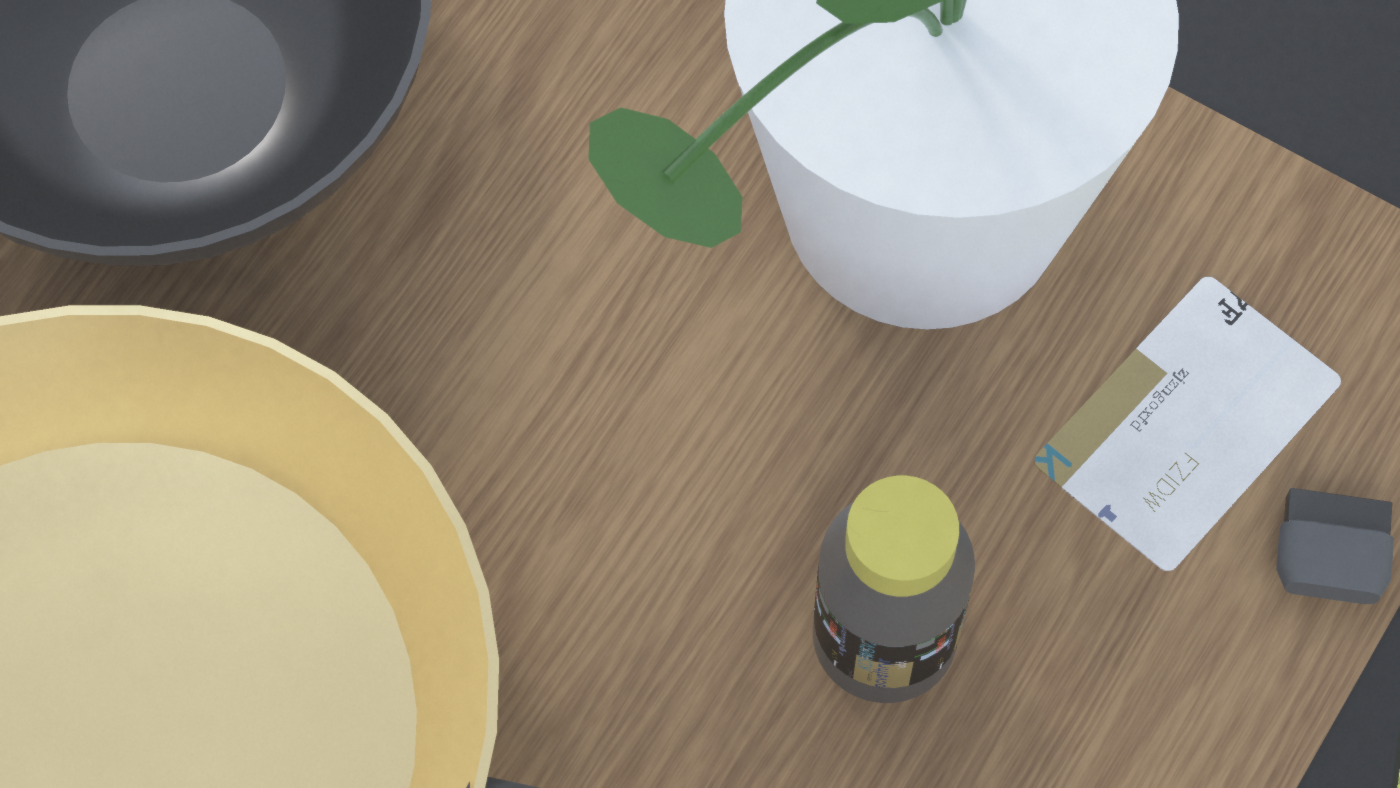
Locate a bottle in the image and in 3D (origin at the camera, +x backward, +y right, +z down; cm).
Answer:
[892,590], at (-75.7, 5.2, 5.3)

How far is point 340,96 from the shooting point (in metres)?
0.897

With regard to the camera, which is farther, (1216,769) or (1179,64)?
(1179,64)

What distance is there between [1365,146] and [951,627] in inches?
9.27

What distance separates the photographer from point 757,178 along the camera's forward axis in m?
0.897

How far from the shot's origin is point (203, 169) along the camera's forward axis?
0.895 m

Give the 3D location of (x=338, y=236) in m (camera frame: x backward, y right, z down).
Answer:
(-0.890, -0.114, -0.050)

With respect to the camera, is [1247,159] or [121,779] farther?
[1247,159]

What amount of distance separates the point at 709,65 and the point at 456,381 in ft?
0.446

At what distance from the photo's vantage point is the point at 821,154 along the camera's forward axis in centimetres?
77.1

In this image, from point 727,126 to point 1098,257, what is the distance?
0.224m

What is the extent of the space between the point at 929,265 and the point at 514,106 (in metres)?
0.169

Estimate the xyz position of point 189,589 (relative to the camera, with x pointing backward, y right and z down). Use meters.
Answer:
(-0.839, -0.152, 0.058)

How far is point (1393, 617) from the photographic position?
2.758ft

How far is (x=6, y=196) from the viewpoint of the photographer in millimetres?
871

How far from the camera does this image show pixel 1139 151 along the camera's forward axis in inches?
35.44

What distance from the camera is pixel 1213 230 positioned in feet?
2.916

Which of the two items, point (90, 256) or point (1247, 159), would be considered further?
point (1247, 159)
